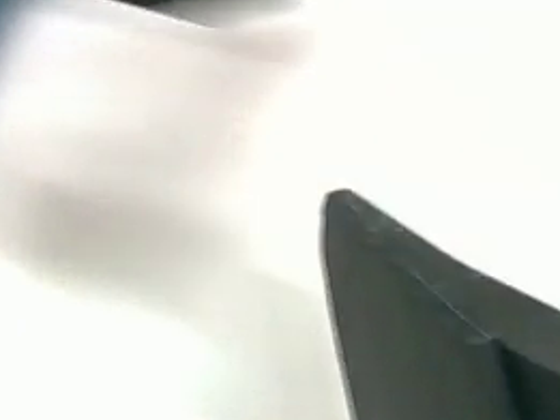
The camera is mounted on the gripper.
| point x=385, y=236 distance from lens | 12.3 centimeters |
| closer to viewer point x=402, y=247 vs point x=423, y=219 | point x=402, y=247 |
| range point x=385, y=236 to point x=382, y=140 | 28.3 centimeters |
